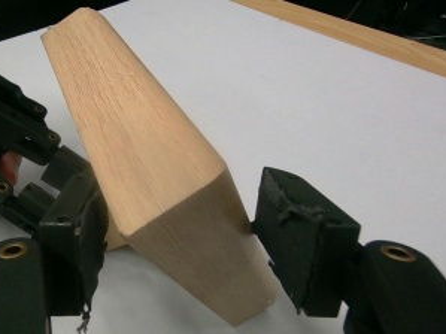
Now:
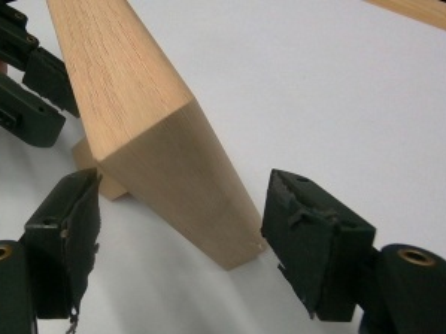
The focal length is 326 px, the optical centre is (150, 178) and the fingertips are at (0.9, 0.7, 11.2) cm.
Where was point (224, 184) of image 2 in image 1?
[245, 244]
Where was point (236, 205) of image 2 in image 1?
[254, 264]
